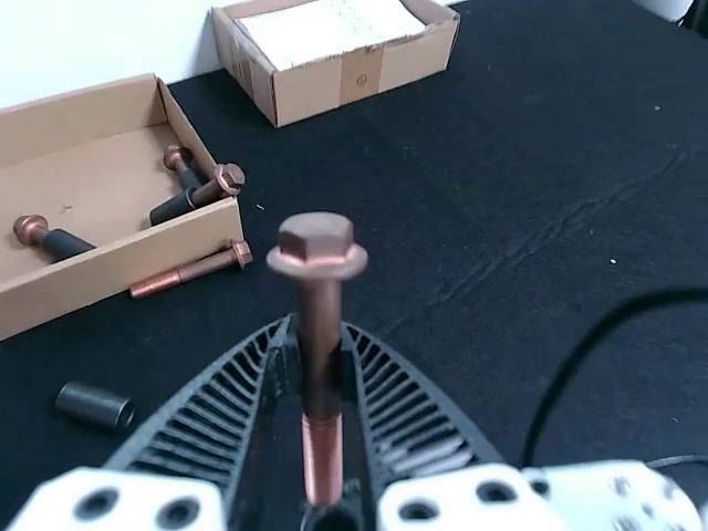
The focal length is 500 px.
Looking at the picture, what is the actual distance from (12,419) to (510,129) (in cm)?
40.0

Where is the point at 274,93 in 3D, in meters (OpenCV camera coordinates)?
(-0.061, -0.130, 0.380)

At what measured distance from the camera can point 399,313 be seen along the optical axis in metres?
0.310

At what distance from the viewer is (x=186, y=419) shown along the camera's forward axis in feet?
0.298

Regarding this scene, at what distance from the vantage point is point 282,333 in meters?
0.119

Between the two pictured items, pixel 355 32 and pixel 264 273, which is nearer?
pixel 264 273

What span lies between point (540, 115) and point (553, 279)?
0.178m

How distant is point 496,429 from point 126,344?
0.696ft

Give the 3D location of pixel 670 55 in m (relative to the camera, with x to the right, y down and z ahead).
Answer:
(0.324, -0.215, 0.512)

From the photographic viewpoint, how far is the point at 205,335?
0.963 feet

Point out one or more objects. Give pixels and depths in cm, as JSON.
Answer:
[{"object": "copper bolt", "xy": [319, 248], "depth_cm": 11.1}, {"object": "loose sleeve", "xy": [96, 404], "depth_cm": 25.2}]

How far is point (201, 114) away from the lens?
41.1cm

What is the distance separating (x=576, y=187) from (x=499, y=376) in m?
0.181

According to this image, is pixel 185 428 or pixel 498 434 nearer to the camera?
pixel 185 428

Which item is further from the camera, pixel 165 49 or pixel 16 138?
pixel 165 49

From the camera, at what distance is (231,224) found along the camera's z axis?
314mm

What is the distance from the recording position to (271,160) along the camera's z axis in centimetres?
38.3

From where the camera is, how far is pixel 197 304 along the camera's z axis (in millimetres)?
305
